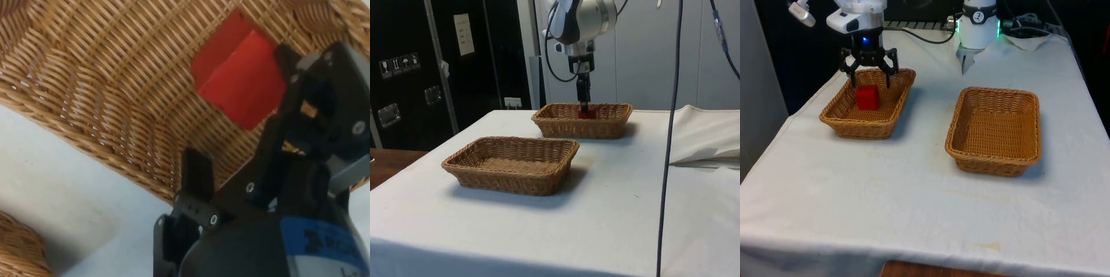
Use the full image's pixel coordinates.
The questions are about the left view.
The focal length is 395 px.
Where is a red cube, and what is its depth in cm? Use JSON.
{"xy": [239, 78], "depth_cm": 24.2}
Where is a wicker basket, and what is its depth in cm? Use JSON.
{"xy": [99, 103], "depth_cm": 28.7}
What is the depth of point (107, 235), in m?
0.431
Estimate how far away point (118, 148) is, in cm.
28.4
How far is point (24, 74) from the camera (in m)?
0.259
